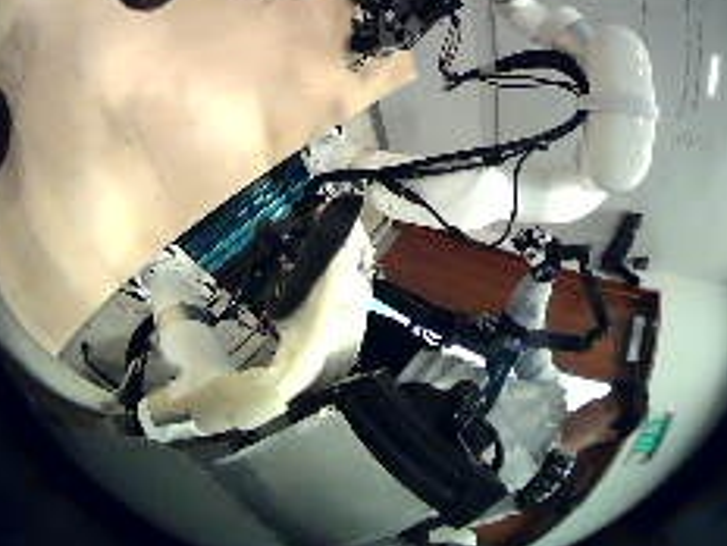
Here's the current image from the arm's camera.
more remote of the spot at x=434, y=123 and the spot at x=383, y=343: The spot at x=434, y=123.
the spot at x=424, y=265 depth value: 171.6 centimeters.
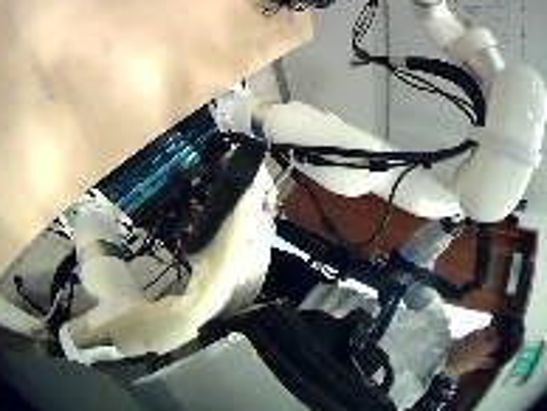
more remote of the spot at x=150, y=23 and the spot at x=263, y=21: The spot at x=263, y=21.
the spot at x=342, y=35 depth value: 84.7 centimeters.
